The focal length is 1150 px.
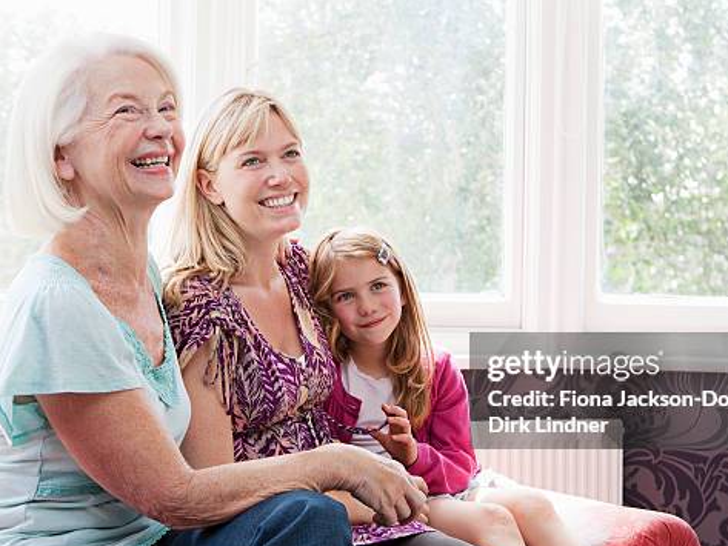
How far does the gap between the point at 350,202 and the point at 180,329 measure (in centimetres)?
136

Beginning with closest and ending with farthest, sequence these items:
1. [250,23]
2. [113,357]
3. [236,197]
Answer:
[113,357] → [236,197] → [250,23]

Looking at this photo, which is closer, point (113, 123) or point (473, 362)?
point (113, 123)

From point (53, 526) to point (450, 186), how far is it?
1.87m

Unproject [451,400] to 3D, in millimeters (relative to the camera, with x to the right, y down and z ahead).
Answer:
(176, 256, 2307)

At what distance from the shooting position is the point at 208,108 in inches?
82.9

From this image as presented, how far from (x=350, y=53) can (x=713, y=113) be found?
102 centimetres

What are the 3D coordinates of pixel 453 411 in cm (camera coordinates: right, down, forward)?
(18, 28, 230)

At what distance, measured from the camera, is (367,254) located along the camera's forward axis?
87.2 inches

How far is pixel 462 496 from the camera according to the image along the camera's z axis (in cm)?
227

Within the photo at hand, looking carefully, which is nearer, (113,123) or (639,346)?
(113,123)

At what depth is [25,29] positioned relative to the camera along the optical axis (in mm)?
2839

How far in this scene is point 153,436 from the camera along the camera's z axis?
1528 millimetres

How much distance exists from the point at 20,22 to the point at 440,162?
1.15 m

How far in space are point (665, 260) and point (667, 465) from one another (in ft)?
1.86

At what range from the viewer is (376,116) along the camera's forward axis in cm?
318

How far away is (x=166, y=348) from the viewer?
174 cm

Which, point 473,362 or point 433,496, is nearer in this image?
point 433,496

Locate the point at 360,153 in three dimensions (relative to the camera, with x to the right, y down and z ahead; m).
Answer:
(-0.01, -0.33, 3.17)

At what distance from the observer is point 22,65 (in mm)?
2832

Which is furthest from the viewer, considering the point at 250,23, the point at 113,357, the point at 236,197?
the point at 250,23

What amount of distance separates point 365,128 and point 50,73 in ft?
5.23

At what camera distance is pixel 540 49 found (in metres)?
3.11
